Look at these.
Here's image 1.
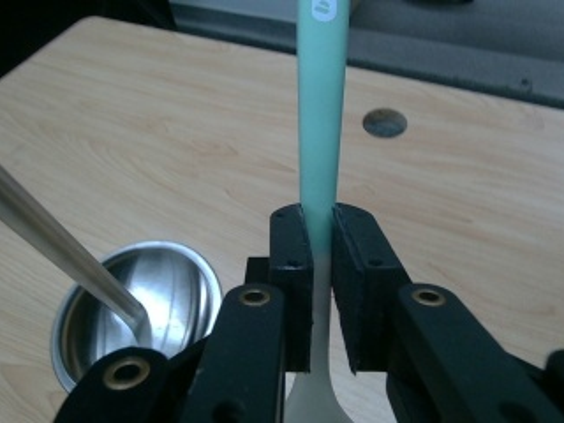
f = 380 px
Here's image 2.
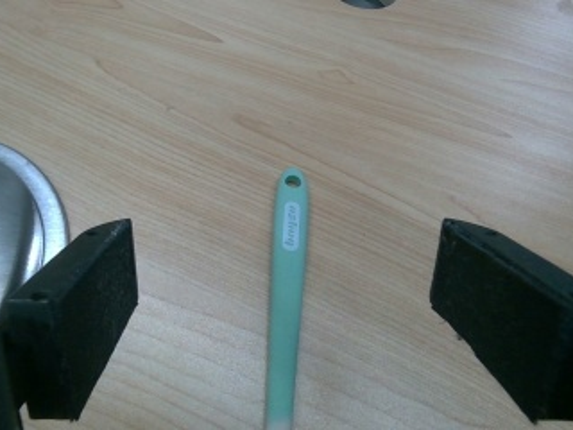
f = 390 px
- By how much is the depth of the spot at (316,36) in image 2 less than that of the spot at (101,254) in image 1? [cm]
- 12.0 cm
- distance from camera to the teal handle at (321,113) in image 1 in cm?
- 8.7 cm
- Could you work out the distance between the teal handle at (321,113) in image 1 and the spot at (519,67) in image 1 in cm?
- 163.1 cm
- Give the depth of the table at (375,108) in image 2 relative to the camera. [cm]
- 22.4 cm
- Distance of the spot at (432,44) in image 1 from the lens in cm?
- 150.9 cm
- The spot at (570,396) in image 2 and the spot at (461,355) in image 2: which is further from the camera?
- the spot at (461,355) in image 2
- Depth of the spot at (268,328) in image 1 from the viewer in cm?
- 6.1 cm
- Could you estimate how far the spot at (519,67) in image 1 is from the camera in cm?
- 138.1 cm
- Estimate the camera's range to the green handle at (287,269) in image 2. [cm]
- 16.2 cm
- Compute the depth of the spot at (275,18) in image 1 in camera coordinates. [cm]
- 156.1 cm
